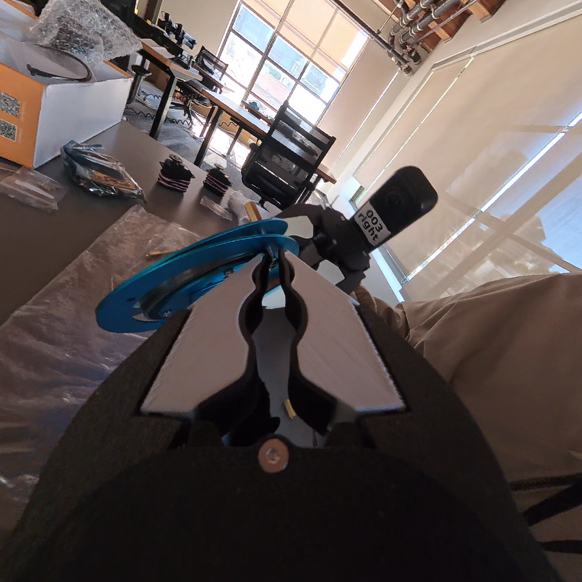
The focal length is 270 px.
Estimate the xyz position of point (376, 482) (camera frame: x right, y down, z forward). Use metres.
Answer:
(0.015, 0.034, 0.051)

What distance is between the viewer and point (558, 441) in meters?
0.253

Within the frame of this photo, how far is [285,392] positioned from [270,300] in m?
0.112

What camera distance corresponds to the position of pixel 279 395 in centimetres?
25.6

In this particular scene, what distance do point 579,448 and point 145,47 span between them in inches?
104.51

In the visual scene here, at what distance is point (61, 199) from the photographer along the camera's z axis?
0.266 meters

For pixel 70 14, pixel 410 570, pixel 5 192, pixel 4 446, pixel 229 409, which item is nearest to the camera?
pixel 410 570

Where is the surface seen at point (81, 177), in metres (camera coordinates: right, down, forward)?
(-0.234, -0.126, 0.286)

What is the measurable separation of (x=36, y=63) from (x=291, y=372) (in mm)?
518

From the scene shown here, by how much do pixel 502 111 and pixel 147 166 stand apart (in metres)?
3.319

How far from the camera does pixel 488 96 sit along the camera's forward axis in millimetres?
2798

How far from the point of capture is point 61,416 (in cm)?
15.0

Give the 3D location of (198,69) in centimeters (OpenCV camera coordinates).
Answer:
(-110.1, -259.4, 304.2)

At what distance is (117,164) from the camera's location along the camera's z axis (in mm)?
338

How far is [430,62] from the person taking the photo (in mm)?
4512

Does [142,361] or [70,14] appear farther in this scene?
[70,14]

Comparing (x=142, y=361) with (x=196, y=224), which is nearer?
(x=142, y=361)

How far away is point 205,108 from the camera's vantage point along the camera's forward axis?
4.464 m

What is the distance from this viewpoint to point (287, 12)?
4.679 meters

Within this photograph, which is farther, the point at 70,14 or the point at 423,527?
the point at 70,14

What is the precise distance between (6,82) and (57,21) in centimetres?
24.9

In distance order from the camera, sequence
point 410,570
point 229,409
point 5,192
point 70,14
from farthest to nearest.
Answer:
point 70,14
point 5,192
point 229,409
point 410,570
